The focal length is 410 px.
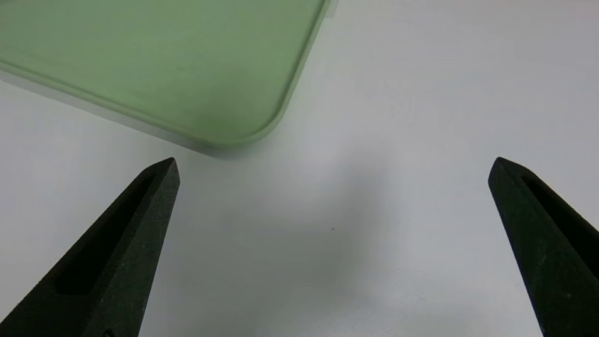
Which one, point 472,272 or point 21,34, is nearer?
point 472,272

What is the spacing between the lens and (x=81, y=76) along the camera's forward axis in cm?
23.9

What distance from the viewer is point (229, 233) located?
21.8cm

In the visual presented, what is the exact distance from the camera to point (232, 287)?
20.9 centimetres

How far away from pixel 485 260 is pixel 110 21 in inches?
10.24

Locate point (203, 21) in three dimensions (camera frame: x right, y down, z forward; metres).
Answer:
(-0.059, -0.090, 0.255)

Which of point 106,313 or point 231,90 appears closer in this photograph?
point 106,313

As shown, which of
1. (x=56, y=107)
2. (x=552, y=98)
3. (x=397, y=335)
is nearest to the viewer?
(x=397, y=335)

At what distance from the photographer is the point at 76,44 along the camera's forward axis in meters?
0.245

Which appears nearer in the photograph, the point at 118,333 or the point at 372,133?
the point at 118,333

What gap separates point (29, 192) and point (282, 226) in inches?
5.47

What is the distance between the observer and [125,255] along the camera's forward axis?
0.083m

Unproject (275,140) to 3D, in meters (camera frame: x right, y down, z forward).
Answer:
(-0.014, -0.016, 0.236)

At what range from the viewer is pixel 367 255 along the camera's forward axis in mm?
218

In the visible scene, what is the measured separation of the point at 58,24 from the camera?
0.249 metres

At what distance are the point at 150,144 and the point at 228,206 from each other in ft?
0.191

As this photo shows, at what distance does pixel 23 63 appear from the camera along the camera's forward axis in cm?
24.0

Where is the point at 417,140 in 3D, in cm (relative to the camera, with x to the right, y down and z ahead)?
(6.9, -1.6, 24.1)

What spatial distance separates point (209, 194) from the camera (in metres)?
0.224

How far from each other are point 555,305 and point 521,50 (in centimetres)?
22.9

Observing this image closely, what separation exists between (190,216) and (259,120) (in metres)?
0.067

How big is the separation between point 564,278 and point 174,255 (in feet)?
0.591

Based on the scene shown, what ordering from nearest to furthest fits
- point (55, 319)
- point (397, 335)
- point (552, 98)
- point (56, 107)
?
point (55, 319) → point (397, 335) → point (56, 107) → point (552, 98)
